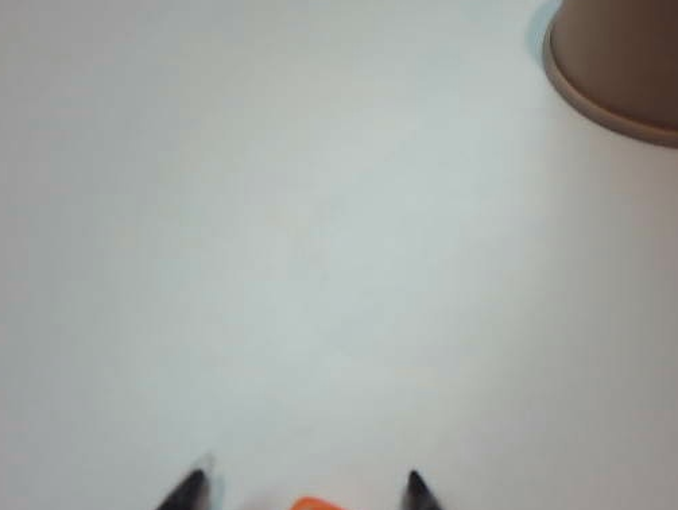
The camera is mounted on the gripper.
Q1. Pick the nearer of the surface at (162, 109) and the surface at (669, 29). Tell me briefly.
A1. The closer one is the surface at (669, 29).

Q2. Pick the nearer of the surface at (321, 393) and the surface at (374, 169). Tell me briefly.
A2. The closer one is the surface at (321, 393).

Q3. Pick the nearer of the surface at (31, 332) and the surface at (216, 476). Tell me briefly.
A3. The closer one is the surface at (216, 476).

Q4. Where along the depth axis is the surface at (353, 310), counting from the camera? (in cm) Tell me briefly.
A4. About 13.1 cm from the camera.

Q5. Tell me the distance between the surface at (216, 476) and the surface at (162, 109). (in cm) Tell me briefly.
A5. ~10.9 cm

